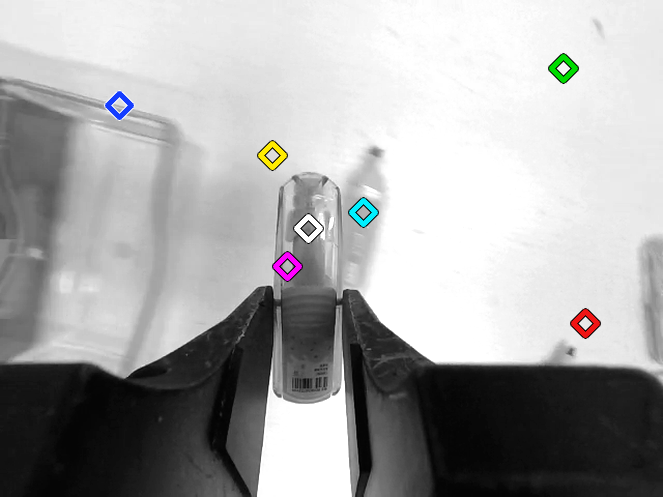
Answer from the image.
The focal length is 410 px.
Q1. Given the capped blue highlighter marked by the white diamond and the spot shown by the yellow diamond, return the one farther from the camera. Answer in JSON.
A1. {"value": "spot shown by the yellow diamond"}

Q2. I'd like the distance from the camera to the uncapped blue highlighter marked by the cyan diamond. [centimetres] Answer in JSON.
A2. {"value_cm": 24.9}

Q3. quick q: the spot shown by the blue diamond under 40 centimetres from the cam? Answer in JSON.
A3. {"value": true}

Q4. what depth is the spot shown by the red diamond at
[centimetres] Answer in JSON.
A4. {"value_cm": 26.7}

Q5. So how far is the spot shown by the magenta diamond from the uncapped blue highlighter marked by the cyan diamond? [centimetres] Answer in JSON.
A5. {"value_cm": 11.9}

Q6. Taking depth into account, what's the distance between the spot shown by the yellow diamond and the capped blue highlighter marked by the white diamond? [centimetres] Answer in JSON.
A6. {"value_cm": 12.6}

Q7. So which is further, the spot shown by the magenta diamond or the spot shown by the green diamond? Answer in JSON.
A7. {"value": "spot shown by the green diamond"}

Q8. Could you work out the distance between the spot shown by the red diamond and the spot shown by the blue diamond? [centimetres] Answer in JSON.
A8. {"value_cm": 32.6}

